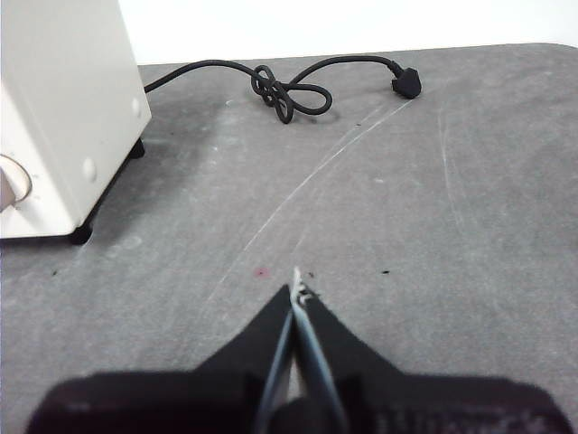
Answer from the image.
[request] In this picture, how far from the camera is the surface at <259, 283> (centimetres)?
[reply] It's roughly 26.0cm from the lens.
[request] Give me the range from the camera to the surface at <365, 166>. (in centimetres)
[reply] Somewhere near 36.8cm.
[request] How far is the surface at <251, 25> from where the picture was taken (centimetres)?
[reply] The surface at <251, 25> sits about 62.9cm away.
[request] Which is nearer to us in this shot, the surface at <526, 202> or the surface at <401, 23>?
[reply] The nearer one is the surface at <526, 202>.
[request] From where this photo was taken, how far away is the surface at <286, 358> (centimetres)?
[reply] 10.9cm from the camera.
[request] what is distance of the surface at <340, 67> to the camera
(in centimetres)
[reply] It's about 59.1cm away.
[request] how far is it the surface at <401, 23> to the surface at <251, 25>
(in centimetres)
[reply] Around 22.6cm.
